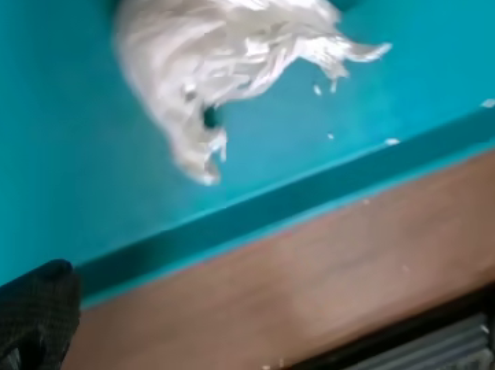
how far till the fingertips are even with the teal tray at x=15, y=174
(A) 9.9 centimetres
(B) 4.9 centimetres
A
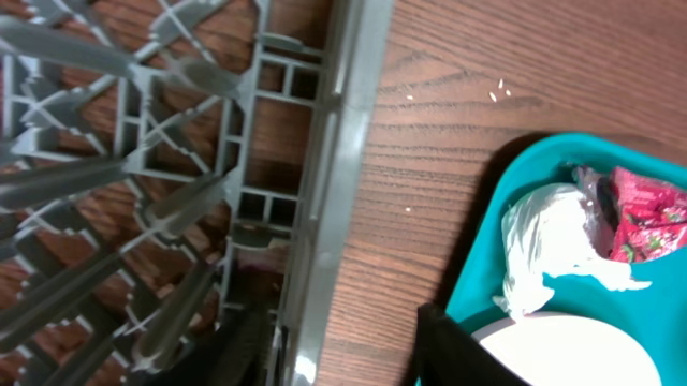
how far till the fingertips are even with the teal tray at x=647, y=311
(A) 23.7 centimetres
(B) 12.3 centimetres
B
